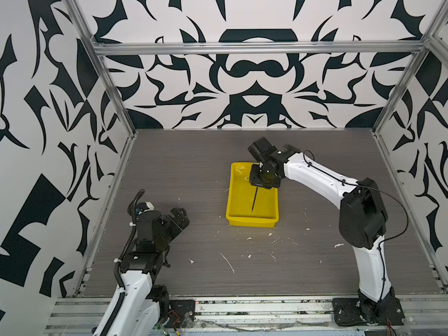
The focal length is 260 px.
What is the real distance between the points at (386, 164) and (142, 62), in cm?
111.1
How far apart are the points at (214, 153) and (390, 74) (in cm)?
83.8
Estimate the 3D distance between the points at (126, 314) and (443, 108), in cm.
107.7
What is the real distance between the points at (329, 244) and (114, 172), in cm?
92.9
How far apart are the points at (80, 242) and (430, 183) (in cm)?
125.0
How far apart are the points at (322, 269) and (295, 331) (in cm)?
20.1
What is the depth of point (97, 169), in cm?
101.0
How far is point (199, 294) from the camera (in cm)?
79.1
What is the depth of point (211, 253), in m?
0.87
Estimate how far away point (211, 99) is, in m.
1.16
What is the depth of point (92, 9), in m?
0.87
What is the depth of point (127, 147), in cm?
124.2
